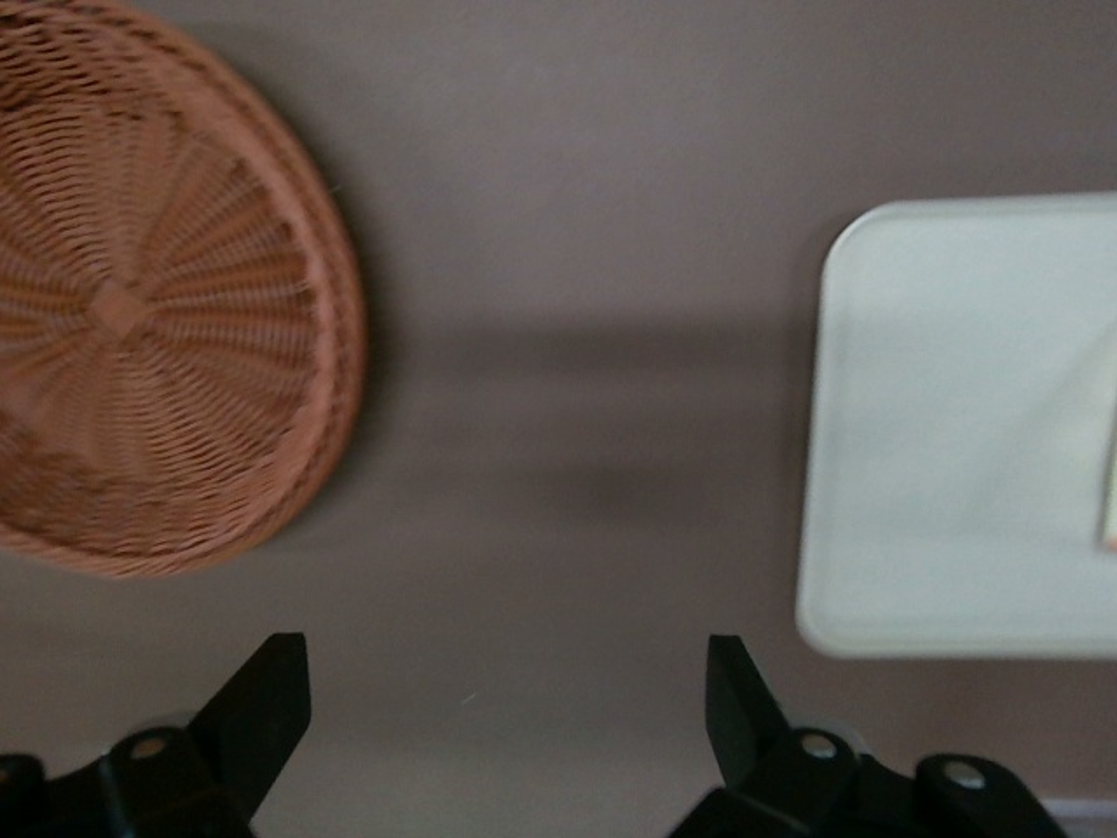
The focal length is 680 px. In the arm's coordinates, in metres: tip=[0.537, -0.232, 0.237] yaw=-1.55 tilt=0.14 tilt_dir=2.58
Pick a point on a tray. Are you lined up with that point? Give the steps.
Tray: at (960, 419)
Going straight down, the gripper lands at: (569, 407)
Offset right in the picture ≈ 0.217 m
Offset up in the picture ≈ -0.007 m
Picture right, in the arm's axes = (cos(yaw), sin(yaw)) = (cos(-1.55), sin(-1.55)) = (0.021, -1.000)
Picture up, in the arm's axes = (-sin(yaw), cos(yaw)) = (1.000, 0.021)
Move = offset right * picture right + offset up * picture up = 0.217 * (0.021, -1.000) + (-0.007) * (1.000, 0.021) = (-0.002, -0.217) m
Target = tip + move = (0.537, -0.232) + (-0.002, -0.217) = (0.535, -0.449) m
Length of the move = sqrt((-0.002)^2 + (-0.217)^2) = 0.217 m
Lined up (within 0.02 m)? 0.217 >= 0.02, so no
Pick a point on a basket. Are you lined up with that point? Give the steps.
Basket: at (157, 334)
Going straight down, the gripper lands at: (569, 407)
Offset right in the picture ≈ -0.233 m
Offset up in the picture ≈ 0.045 m
Picture right, in the arm's axes = (cos(yaw), sin(yaw)) = (cos(-1.55), sin(-1.55)) = (0.021, -1.000)
Picture up, in the arm's axes = (-sin(yaw), cos(yaw)) = (1.000, 0.021)
Move = offset right * picture right + offset up * picture up = -0.233 * (0.021, -1.000) + 0.045 * (1.000, 0.021) = (0.040, 0.234) m
Target = tip + move = (0.537, -0.232) + (0.040, 0.234) = (0.577, 0.002) m
Length of the move = sqrt(0.040^2 + 0.234^2) = 0.237 m
Lined up (within 0.02 m)? 0.237 >= 0.02, so no
